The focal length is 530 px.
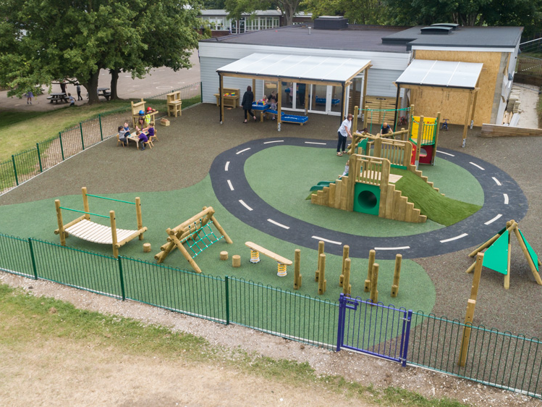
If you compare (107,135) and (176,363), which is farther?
(107,135)

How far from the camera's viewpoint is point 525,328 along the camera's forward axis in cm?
1156

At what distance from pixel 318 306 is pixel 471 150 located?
45.6 ft

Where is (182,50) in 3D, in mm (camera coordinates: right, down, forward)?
(-5603, -9706, 33518)

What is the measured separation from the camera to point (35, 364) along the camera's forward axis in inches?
420

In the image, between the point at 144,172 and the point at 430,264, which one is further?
the point at 144,172

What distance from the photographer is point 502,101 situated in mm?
28029

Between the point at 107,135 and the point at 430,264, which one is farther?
the point at 107,135

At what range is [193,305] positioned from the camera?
12425 millimetres

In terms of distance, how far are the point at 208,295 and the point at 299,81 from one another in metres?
14.6

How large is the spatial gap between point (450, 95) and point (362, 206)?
41.3ft

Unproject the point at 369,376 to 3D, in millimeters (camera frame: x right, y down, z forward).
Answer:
(1863, 3279, 10239)

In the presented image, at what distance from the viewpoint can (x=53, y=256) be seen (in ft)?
48.0

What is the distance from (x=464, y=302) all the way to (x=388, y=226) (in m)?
4.30

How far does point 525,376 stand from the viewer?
10.1 metres

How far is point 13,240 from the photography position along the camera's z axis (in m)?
15.5

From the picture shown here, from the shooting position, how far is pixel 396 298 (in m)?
12.7

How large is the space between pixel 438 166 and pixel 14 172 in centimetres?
1666

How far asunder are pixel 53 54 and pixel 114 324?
67.6 ft

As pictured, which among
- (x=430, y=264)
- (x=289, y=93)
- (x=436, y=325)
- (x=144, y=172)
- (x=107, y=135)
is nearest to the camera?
(x=436, y=325)

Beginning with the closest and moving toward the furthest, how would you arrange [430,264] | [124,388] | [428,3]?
[124,388]
[430,264]
[428,3]

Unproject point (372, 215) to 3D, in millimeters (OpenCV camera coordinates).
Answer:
(3205, 380, 17115)

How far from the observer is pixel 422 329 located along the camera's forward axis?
11504 millimetres
